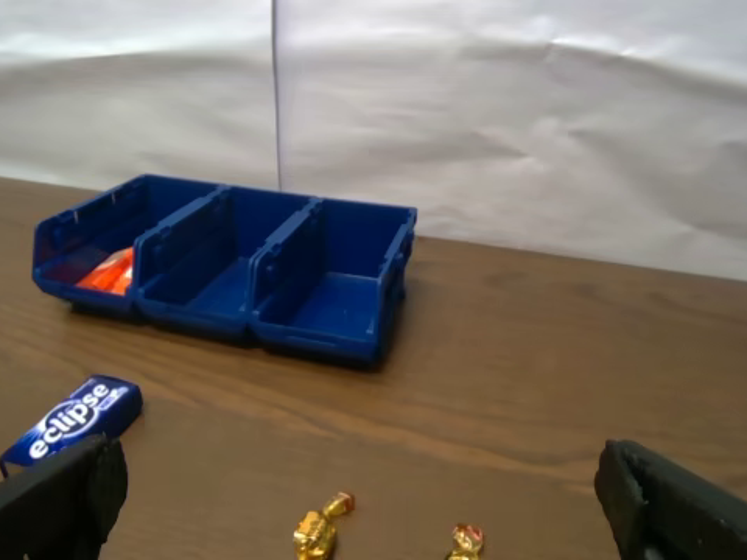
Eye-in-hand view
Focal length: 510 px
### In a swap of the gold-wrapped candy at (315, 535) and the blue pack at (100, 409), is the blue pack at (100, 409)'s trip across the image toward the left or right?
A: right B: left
A

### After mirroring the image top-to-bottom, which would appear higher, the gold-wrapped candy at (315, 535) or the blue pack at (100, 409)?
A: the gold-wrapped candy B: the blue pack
A

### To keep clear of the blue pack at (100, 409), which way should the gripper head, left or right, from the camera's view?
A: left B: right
B

